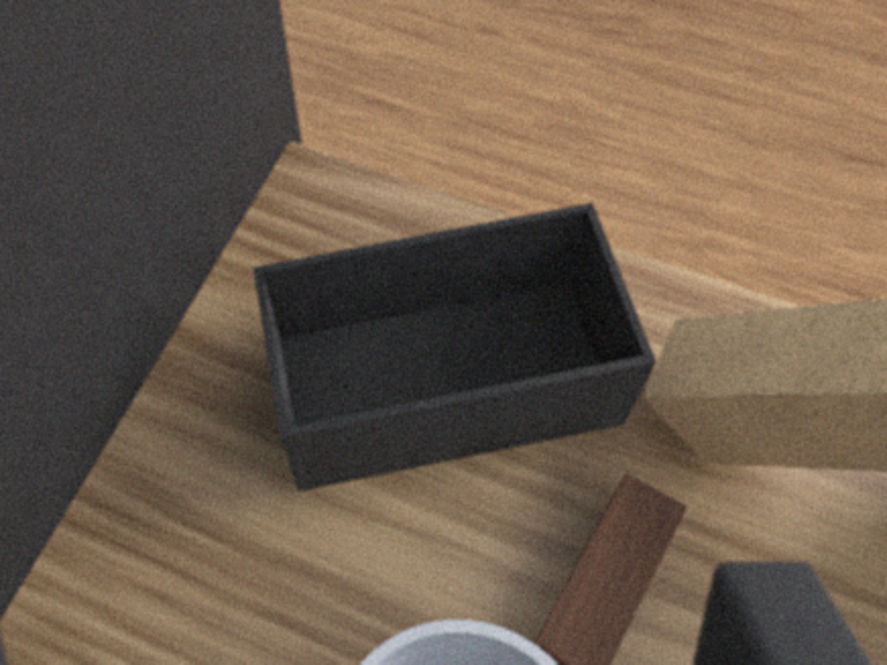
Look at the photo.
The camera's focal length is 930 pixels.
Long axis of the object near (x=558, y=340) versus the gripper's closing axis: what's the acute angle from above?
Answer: ~11 degrees.
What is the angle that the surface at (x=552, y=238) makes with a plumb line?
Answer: ~0 degrees.
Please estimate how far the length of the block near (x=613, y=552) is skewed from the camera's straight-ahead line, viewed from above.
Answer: ~27 degrees.
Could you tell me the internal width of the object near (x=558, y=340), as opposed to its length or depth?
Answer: ~7 cm.
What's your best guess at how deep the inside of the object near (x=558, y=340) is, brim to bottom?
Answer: ~6 cm.
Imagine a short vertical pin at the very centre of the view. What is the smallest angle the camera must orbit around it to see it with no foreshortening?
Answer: ~62 degrees.
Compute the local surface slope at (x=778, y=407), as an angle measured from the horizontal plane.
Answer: ~90 degrees.
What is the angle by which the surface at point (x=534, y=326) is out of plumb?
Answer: ~90 degrees.
